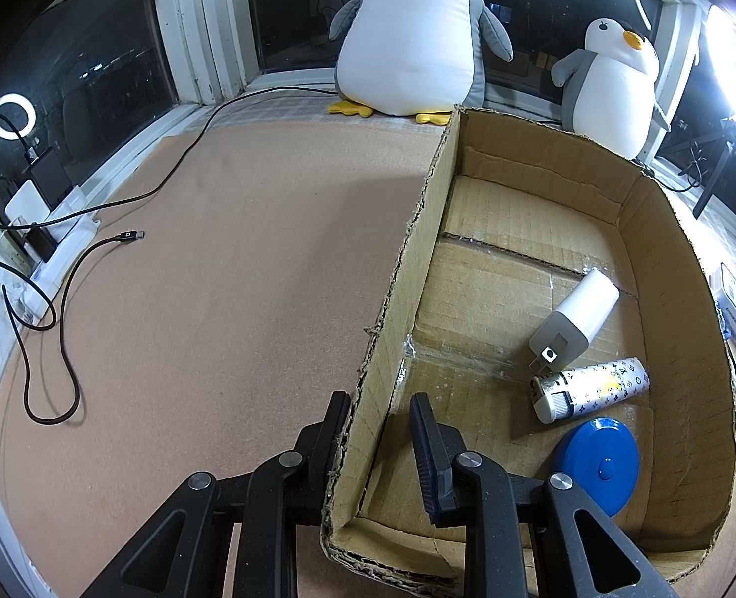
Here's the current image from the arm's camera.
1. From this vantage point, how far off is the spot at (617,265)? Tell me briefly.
The spot at (617,265) sits 17.0 centimeters from the camera.
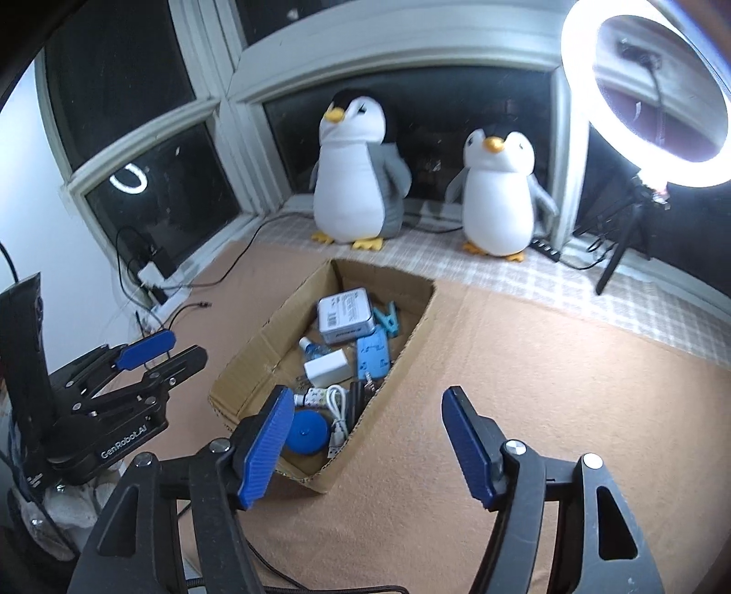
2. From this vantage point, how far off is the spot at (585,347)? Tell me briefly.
The spot at (585,347) sits 28.6 centimeters from the camera.
